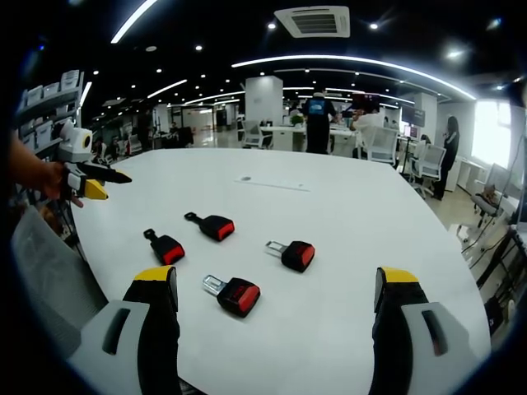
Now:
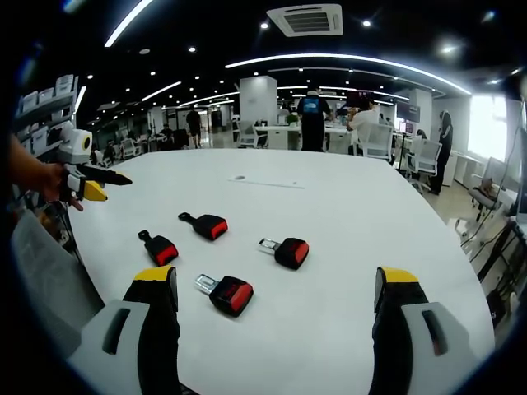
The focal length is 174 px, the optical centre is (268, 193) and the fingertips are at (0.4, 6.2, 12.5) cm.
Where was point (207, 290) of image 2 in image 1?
[214, 291]
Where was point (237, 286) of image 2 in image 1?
[245, 288]
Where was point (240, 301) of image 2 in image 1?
[248, 302]
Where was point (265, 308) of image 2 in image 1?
[270, 309]
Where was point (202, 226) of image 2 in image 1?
[208, 227]
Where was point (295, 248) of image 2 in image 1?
[301, 251]
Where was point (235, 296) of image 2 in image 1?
[243, 297]
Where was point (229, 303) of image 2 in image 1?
[237, 304]
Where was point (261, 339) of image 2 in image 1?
[267, 339]
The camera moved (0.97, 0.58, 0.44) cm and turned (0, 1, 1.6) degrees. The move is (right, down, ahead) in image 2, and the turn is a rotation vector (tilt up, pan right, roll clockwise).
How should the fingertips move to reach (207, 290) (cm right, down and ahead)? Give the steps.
In image 1: (214, 291)
Lens distortion: too large to triangulate
Estimated depth ≈ 22.5 cm
Right of the camera ≈ -9.5 cm
Down from the camera ≈ 14.9 cm
Offset = (right, down, depth) − fingertips = (-9.5, 14.9, 22.5) − (0.4, 6.2, 12.5) = (-9.9, 8.7, 10.0) cm
Between the fingers? no
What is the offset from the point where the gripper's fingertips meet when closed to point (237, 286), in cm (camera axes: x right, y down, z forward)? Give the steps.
In image 1: (245, 288)
Lens distortion: too large to triangulate
Estimated depth ≈ 21.1 cm
Right of the camera ≈ -4.3 cm
Down from the camera ≈ 12.8 cm
Offset = (right, down, depth) − fingertips = (-4.3, 12.8, 21.1) − (0.4, 6.2, 12.5) = (-4.7, 6.6, 8.6) cm
Between the fingers? no
